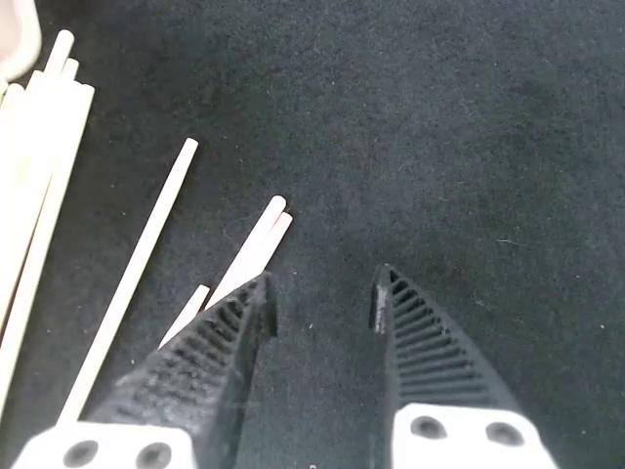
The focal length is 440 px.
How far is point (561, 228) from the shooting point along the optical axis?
0.17 metres

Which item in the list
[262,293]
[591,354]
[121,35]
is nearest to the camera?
[262,293]

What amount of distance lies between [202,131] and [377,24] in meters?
0.08

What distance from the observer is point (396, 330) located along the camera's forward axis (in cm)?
10.5

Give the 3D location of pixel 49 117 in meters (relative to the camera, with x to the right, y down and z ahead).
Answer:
(-0.101, -0.043, 0.174)

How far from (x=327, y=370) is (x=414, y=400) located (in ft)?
0.25

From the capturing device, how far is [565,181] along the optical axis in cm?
16.8

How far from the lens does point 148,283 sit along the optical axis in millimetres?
165

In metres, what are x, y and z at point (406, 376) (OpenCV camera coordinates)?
(0.020, 0.030, 0.092)

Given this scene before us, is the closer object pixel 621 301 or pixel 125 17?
pixel 621 301

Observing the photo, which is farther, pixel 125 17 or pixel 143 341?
pixel 125 17

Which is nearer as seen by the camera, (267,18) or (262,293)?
(262,293)

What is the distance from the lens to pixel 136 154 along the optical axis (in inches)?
6.89

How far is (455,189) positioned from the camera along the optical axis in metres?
0.17

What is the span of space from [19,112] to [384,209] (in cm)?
14.7

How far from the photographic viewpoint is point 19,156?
0.17 m

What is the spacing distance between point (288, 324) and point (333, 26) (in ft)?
0.40

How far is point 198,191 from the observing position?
0.563ft

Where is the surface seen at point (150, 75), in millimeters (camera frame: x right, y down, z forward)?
(-64, -62, 181)

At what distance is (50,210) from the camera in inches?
6.60

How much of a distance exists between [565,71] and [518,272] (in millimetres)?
84

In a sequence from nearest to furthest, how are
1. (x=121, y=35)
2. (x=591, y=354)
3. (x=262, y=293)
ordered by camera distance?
(x=262, y=293)
(x=591, y=354)
(x=121, y=35)

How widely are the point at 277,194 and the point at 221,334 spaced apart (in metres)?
0.07
